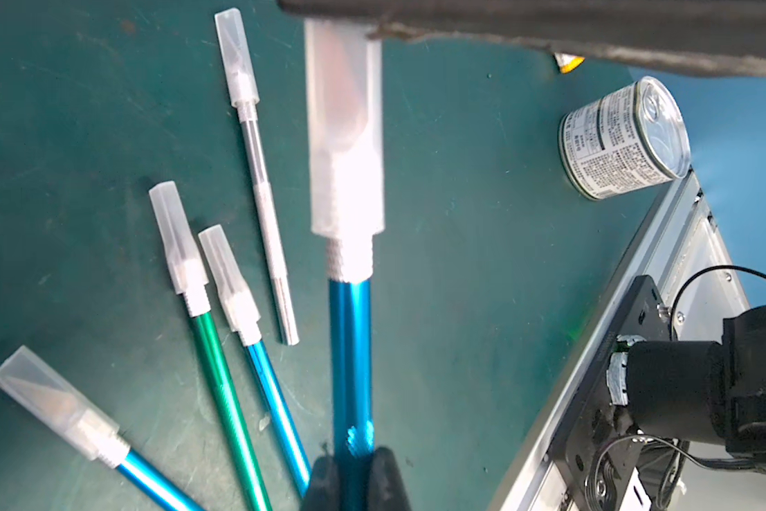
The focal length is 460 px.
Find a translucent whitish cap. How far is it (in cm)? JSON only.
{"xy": [32, 383], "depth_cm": 14.5}
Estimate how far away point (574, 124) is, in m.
0.351
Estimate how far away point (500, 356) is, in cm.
27.6
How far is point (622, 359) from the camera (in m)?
0.326
